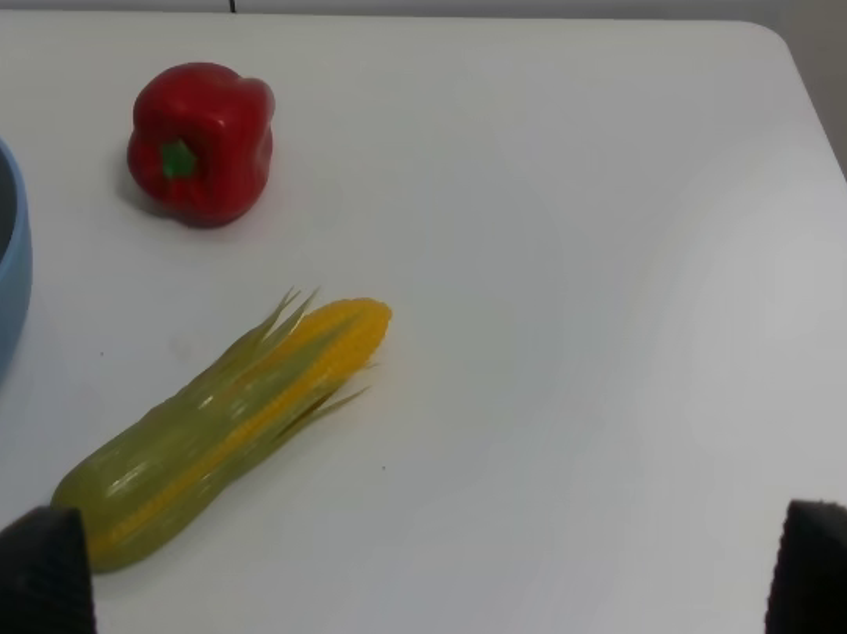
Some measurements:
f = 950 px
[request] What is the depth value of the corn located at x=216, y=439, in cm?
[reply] 41.1 centimeters
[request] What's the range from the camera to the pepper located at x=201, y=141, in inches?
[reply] 19.7 inches
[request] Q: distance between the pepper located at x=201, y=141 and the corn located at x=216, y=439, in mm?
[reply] 173 millimeters
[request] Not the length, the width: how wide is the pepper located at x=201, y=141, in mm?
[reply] 75 millimeters
